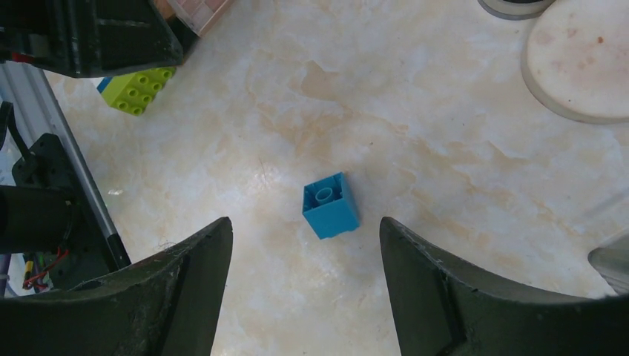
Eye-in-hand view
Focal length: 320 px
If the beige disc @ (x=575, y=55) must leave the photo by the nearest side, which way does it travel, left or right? right
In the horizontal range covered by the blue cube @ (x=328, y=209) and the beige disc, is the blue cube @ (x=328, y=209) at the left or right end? left
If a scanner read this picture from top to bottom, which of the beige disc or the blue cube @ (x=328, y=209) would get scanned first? the beige disc
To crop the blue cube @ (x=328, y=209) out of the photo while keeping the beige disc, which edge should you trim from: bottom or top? bottom
